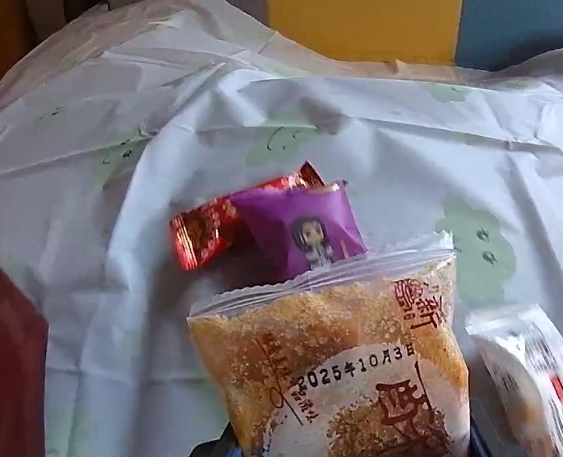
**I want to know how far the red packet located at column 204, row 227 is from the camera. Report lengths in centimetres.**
19.4 cm

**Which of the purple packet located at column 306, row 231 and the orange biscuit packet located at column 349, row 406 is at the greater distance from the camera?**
The purple packet

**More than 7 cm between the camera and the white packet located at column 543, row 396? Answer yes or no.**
Yes

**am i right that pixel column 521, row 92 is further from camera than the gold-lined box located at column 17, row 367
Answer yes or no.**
Yes

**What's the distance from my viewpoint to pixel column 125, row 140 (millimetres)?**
284 mm

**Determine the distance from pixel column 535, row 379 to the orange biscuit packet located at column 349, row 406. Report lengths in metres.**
0.092 m

